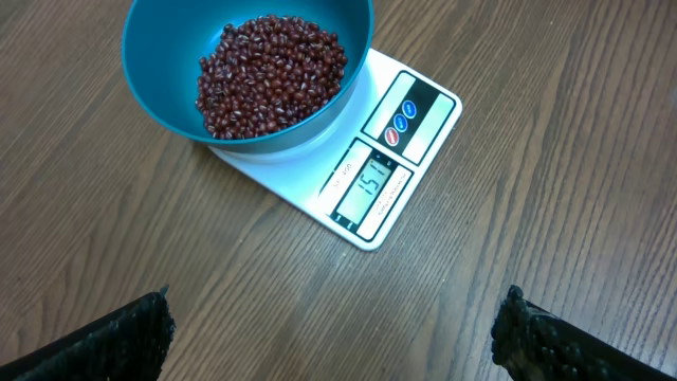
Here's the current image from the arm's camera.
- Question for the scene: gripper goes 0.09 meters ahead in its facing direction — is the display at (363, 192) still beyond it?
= yep
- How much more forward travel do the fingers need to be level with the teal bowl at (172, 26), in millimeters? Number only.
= 219
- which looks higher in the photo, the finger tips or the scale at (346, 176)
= the scale at (346, 176)
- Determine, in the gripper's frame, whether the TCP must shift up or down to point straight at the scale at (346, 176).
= down
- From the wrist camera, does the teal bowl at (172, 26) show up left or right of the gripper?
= left
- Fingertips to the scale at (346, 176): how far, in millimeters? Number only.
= 187
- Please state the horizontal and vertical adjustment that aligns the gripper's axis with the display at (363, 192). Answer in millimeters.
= 19 to the right and 48 down
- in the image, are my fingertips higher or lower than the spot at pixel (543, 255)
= lower
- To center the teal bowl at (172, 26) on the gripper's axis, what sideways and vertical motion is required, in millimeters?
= 127 to the left and 71 up
